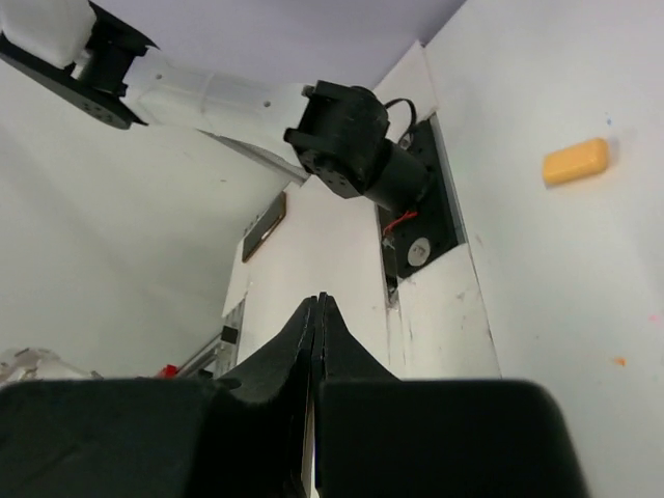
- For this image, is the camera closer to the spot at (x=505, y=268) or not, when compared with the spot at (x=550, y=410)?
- no
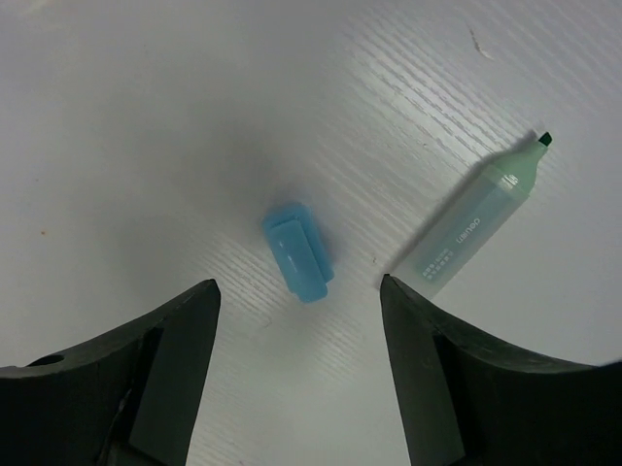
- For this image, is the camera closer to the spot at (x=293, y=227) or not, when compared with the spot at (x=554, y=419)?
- no
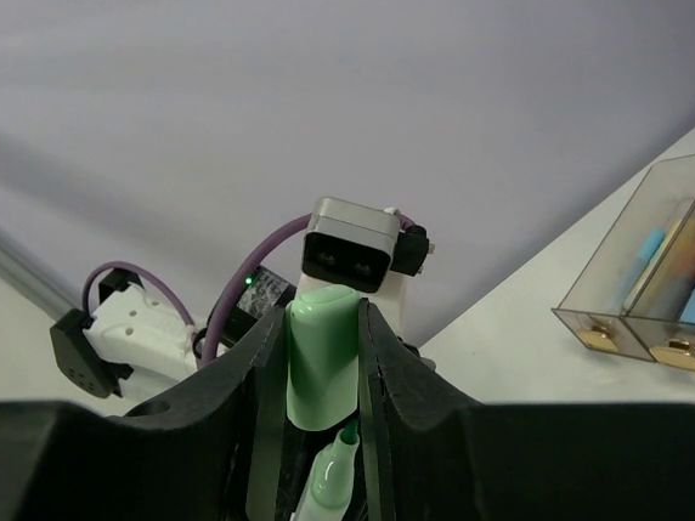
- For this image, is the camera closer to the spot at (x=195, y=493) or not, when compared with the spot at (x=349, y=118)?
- yes
